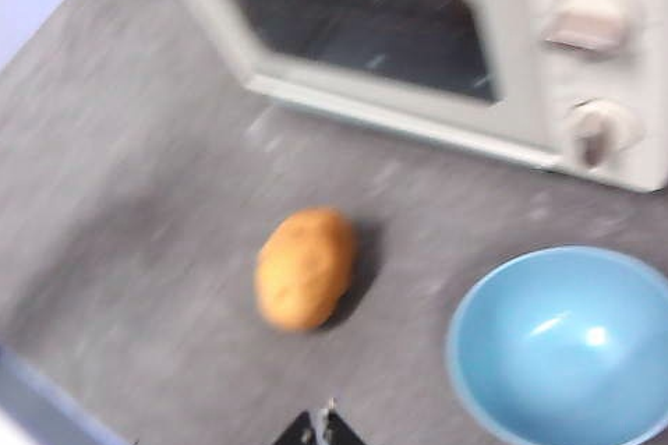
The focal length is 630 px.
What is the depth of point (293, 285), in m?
0.428
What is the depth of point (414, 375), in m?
0.419
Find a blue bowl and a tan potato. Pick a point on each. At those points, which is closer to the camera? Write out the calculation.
Blue bowl: pixel (575, 343), depth ≈ 38.3 cm
Tan potato: pixel (304, 260), depth ≈ 42.7 cm
Compare the depths: 38.3 < 42.7
Closer: blue bowl
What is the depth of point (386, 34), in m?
0.415
